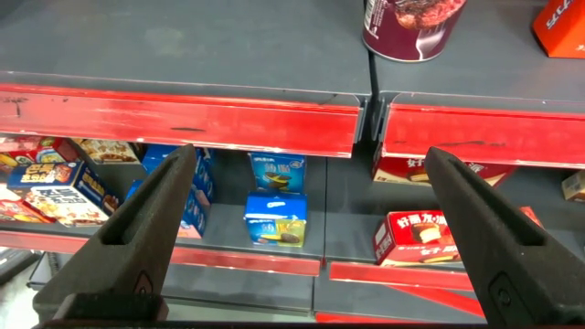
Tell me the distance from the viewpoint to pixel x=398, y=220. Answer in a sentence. The camera is 48.4 cm from pixel x=398, y=220.
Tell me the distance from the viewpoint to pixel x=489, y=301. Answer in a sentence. The camera is 8.5 cm from pixel x=489, y=301.
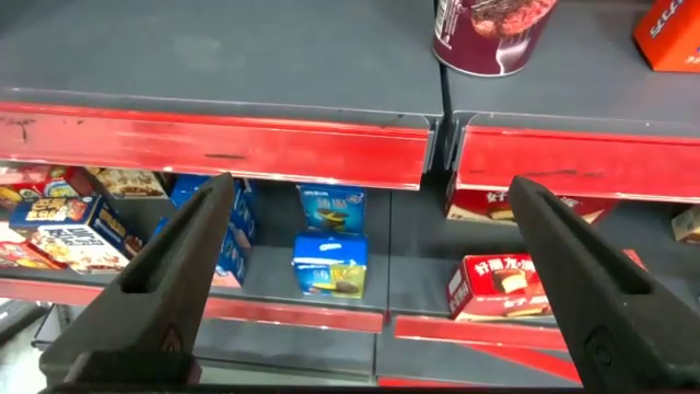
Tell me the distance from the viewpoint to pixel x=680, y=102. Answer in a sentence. The camera is 21.2 cm from pixel x=680, y=102.
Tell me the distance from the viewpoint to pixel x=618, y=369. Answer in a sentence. The camera is 7.4 cm from pixel x=618, y=369.
